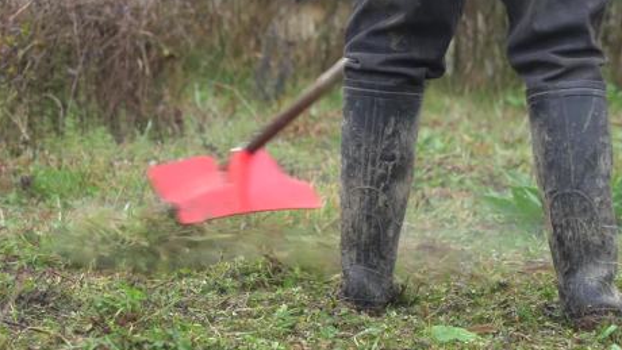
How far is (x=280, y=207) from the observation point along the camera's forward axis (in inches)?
256

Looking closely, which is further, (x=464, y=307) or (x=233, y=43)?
(x=233, y=43)

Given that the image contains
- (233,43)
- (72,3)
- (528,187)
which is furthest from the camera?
(233,43)

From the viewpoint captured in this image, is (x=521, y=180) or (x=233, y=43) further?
(x=233, y=43)

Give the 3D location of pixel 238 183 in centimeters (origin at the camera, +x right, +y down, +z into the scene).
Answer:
(-19, 2, 670)

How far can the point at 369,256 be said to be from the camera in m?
5.67

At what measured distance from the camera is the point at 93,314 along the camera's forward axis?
5.30 metres

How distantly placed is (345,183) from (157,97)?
540 centimetres

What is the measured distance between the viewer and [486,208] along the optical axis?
346 inches

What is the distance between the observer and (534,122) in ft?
17.5

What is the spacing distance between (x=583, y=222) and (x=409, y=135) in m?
0.56

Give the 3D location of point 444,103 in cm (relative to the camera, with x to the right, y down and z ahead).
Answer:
(71, -38, 1330)

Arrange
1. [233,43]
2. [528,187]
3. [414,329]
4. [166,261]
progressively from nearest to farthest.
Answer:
1. [414,329]
2. [166,261]
3. [528,187]
4. [233,43]

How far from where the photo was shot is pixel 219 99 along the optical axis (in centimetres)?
1289

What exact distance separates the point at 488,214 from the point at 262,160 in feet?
6.36

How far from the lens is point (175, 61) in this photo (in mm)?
11244

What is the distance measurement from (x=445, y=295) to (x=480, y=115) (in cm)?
694

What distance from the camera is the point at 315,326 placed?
17.5 feet

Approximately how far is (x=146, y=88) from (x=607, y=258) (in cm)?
579

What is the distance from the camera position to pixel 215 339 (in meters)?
4.87

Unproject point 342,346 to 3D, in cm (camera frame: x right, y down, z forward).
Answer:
(6, 34, 494)

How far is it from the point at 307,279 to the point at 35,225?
5.31 feet
